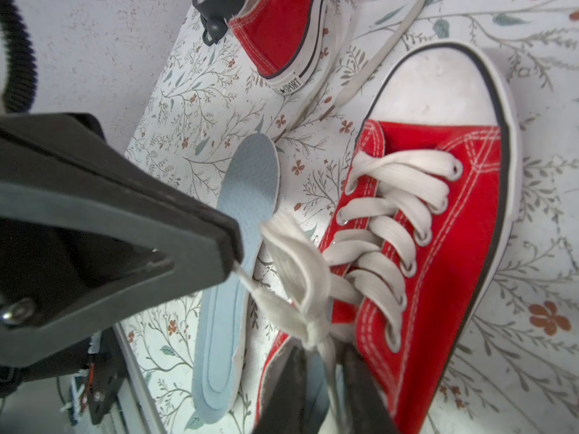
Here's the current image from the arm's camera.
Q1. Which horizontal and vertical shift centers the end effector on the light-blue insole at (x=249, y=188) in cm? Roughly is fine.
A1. Left by 8 centimeters; up by 0 centimeters

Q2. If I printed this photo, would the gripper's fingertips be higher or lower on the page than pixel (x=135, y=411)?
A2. Higher

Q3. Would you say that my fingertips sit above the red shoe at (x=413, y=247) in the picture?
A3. No

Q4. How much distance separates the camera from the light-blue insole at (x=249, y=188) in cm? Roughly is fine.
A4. 25 centimeters

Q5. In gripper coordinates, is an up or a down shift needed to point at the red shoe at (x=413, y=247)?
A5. Up

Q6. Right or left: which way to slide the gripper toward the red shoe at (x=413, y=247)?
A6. Right

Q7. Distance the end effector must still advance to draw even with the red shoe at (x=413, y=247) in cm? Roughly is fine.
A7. 3 centimeters

